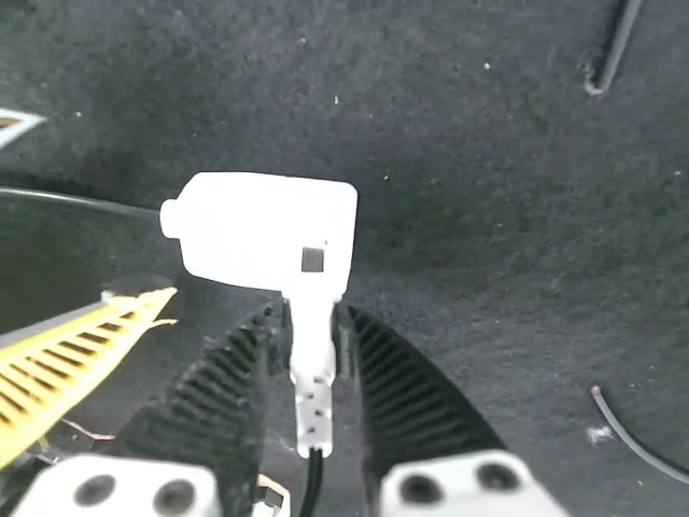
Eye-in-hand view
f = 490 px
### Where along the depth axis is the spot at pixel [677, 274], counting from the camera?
0.145 m.

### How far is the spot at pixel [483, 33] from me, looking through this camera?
0.112 m.

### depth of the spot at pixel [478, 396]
0.191 m.

